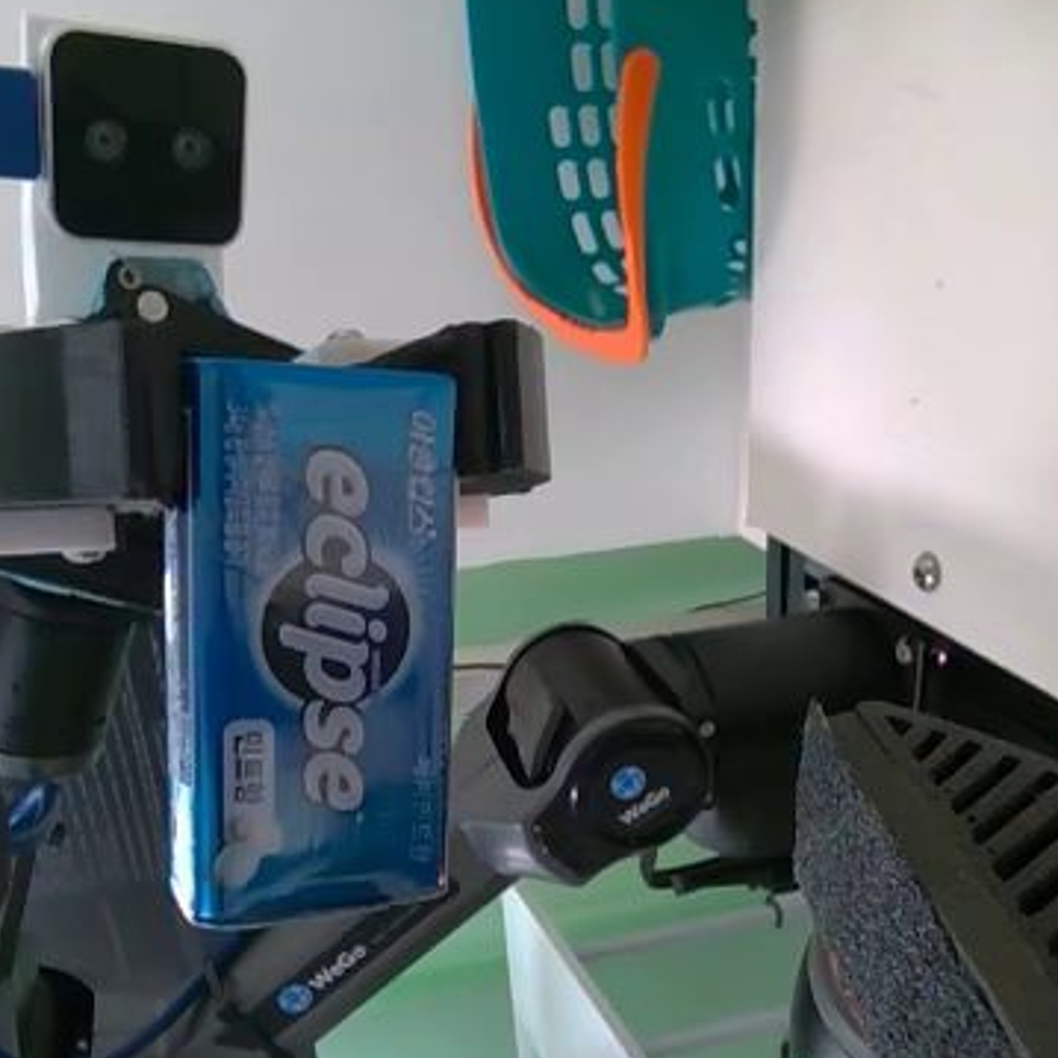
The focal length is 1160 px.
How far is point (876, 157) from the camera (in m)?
0.423
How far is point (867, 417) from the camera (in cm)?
45.4
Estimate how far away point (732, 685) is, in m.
0.470
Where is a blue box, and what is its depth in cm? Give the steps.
Location: (310, 567)
Endpoints: (304, 916), (313, 365)
Apparent span = √((313 − 304)² + (916 − 365)²) = 551 px
Physical span ≈ 7.5 cm
Depth = focal length × physical span ÷ apparent span = 1160 × 7.5 ÷ 551 = 15.8 cm
